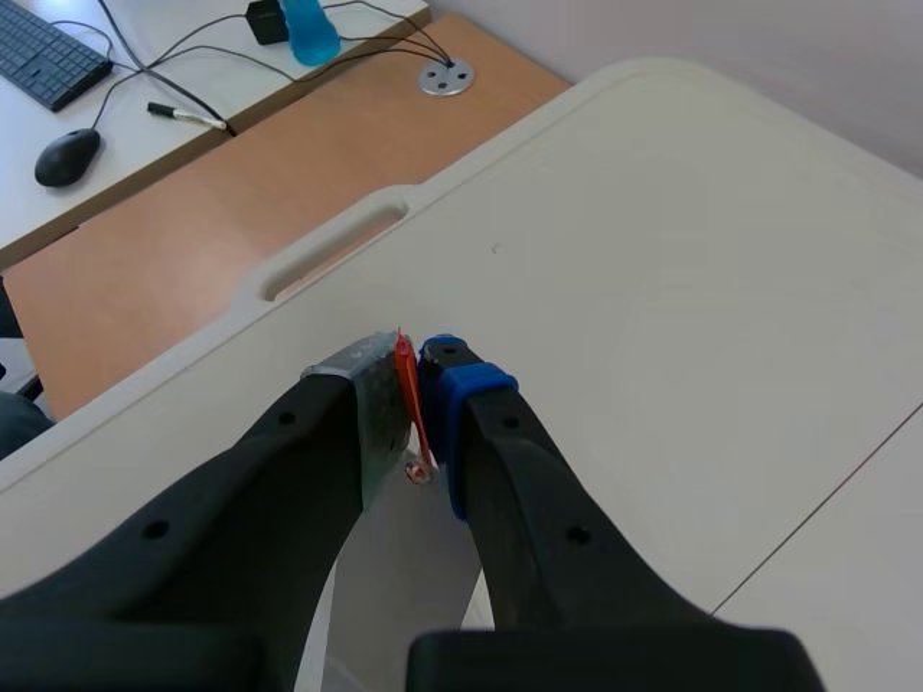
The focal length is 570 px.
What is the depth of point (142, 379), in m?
0.306
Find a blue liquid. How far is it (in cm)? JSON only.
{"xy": [312, 35], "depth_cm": 77.0}
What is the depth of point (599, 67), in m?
0.659
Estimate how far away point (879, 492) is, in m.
0.237
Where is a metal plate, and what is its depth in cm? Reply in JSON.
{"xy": [440, 80], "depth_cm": 75.3}
